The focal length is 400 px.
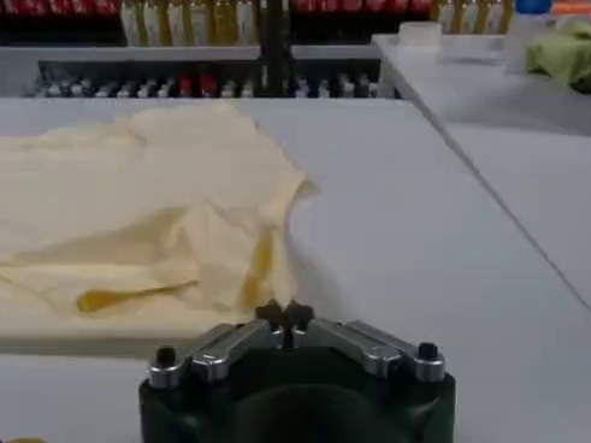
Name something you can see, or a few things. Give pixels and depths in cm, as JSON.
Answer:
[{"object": "shirt", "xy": [102, 217], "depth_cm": 33.5}]

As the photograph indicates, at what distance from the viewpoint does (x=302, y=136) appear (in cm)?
49.3

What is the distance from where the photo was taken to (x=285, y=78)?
4.107ft

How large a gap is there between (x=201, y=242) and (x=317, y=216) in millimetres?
119

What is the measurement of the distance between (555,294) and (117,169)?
401mm

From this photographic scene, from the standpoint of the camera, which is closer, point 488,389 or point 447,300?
point 488,389

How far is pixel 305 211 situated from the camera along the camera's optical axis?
0.35 metres

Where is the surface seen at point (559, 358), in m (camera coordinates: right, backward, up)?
(0.150, -0.232, -0.078)

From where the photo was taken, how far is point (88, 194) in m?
0.37

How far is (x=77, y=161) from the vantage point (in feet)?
1.39

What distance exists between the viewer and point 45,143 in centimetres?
45.6

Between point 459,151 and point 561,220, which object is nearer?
point 561,220

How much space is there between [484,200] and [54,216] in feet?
1.27

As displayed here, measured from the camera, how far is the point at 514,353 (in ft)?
0.77

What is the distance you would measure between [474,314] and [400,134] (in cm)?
30.1

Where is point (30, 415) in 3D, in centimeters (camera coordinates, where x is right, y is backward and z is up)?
(-13.2, -18.8, -9.7)

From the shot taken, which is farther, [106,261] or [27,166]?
[27,166]

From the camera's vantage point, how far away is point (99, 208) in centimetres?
34.6
